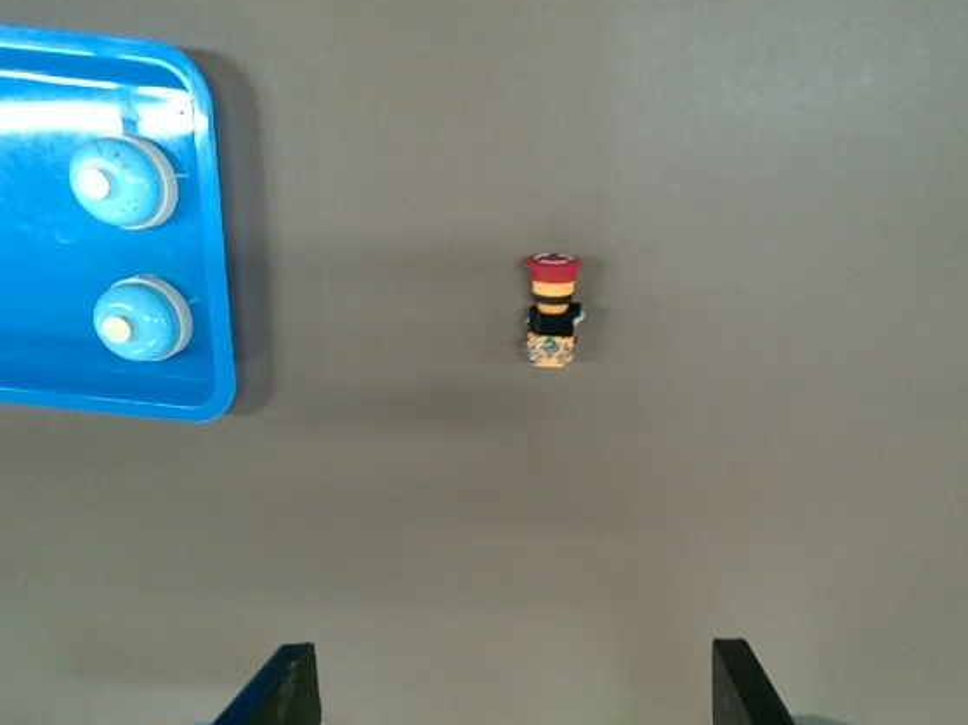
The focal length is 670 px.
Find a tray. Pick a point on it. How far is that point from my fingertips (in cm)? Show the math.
Where the fingertips would meet: pixel (514, 652), depth ≈ 16.4 cm
Tray: pixel (75, 89), depth ≈ 46.5 cm
Ahead = object depth − fingertip depth = 46.5 − 16.4 = 30.1 cm
Right of the fingertips ≈ -32.7 cm
Down from the fingertips ≈ -28.3 cm
Total distance = √(ahead² + right² + down²) = √(30.1² + (-32.7)² + (-28.3)²) = 52.7 cm
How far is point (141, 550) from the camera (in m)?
0.600
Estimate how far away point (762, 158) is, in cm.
45.5
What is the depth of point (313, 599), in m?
0.605
